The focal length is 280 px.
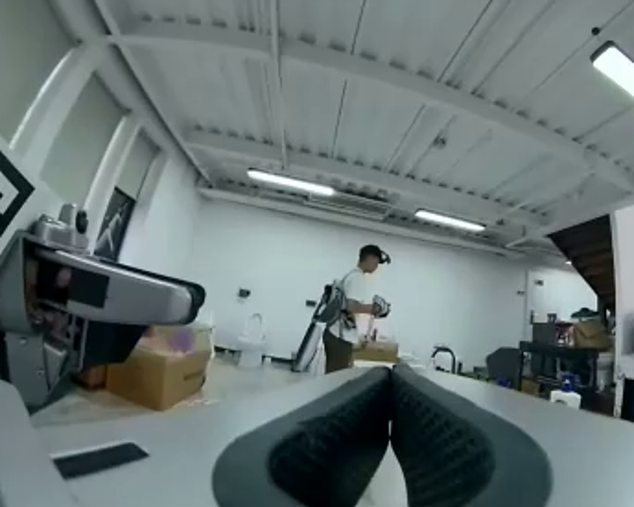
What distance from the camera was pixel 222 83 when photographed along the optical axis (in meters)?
2.685

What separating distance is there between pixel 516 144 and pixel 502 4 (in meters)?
1.685

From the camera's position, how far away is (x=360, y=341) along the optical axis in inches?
107.29

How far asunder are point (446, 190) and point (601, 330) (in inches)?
126.21

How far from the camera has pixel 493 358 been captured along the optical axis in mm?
3016

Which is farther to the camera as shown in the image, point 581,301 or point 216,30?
point 581,301

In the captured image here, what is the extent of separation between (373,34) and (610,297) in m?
6.184

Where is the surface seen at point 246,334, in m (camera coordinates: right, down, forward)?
(-1.180, 1.319, 4.624)

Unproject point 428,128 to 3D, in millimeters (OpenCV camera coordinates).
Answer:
(1130, -1327, 2570)

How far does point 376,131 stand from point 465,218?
8.302ft

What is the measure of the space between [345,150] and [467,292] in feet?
12.631

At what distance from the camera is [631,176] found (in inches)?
75.90

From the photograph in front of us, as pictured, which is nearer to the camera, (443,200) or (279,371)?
(443,200)

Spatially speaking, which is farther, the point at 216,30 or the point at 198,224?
the point at 198,224

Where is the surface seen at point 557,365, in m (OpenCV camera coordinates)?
(3.399, 1.794, 2.995)

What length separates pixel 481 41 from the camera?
4.679 feet

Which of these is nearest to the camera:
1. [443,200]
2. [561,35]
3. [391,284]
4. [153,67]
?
[561,35]

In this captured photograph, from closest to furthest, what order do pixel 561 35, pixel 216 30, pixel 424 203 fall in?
pixel 561 35
pixel 216 30
pixel 424 203

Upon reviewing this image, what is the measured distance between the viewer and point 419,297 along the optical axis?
5127mm

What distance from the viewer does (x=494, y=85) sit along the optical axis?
5.777 feet

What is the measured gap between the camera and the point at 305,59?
194.4 centimetres

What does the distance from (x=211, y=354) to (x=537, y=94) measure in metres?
4.166

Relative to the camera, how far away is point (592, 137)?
5.867 feet
